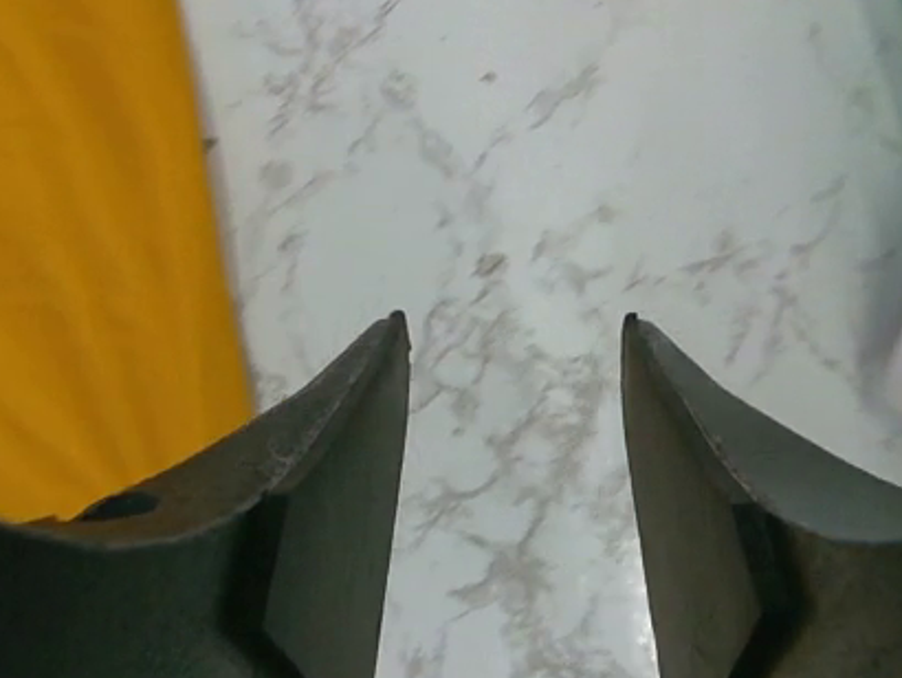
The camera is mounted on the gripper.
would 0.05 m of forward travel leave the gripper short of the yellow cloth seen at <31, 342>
Yes
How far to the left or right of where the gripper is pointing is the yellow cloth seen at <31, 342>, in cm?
left 18.3
